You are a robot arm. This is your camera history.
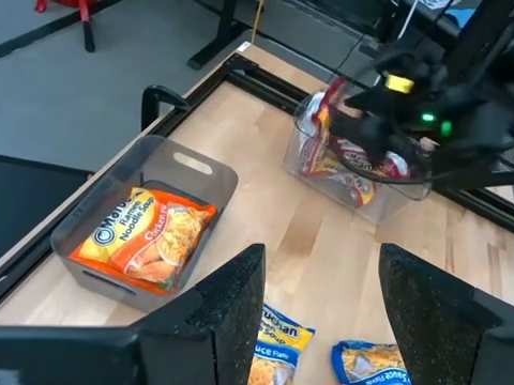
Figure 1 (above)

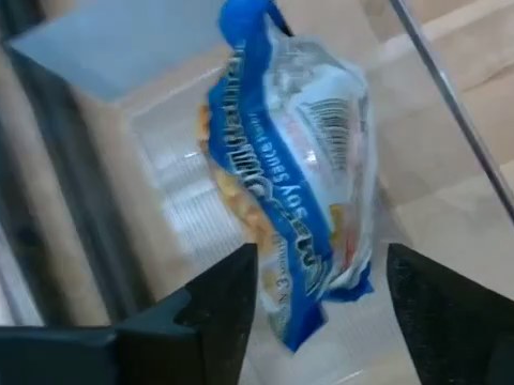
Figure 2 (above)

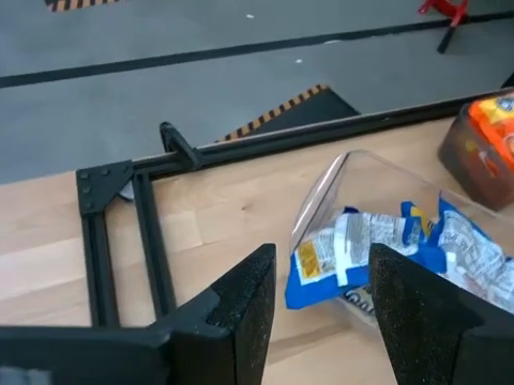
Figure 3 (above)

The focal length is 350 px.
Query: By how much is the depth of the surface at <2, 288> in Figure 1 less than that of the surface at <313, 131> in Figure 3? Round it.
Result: 0.10 m
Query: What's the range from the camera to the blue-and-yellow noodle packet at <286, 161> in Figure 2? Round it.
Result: ~0.11 m
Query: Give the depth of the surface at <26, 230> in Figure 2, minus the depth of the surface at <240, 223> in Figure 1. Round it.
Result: -0.29 m
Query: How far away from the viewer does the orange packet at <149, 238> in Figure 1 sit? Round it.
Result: ~0.42 m
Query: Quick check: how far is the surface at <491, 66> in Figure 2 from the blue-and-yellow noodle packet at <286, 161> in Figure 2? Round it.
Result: ~0.17 m
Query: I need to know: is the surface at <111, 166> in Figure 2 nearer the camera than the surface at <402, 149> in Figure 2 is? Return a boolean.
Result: False
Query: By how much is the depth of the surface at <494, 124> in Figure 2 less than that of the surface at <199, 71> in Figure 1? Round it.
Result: 1.89 m
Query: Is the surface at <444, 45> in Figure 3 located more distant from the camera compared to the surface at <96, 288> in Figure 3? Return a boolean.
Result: True
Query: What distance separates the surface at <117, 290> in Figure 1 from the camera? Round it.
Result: ~0.39 m
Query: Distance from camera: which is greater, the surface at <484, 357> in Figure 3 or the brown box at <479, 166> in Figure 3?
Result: The brown box at <479, 166> in Figure 3
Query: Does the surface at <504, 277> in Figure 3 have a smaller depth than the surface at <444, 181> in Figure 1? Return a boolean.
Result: True
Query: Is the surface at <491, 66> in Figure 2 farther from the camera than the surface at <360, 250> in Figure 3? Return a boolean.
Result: False
